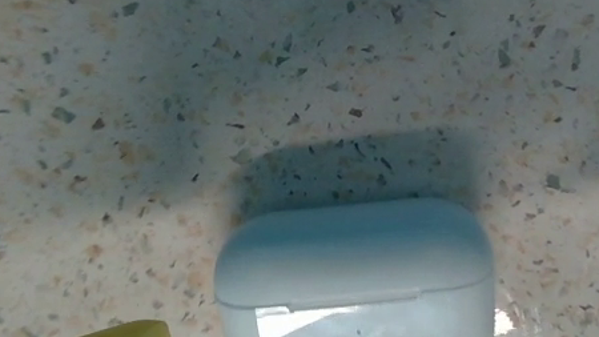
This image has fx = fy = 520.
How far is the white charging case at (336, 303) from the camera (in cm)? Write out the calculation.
Real size: about 5.6 cm
Edges: (221, 315), (493, 288)
Size in pixels = sqrt((493 - 221)^2 + (315 - 288)^2) = 273 px
Distance = focal length * real size / size in pixels = 520 * 5.6 / 273 = 10.7 cm
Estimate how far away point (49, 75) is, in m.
0.11
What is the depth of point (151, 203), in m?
0.12
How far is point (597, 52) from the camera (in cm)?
11.5
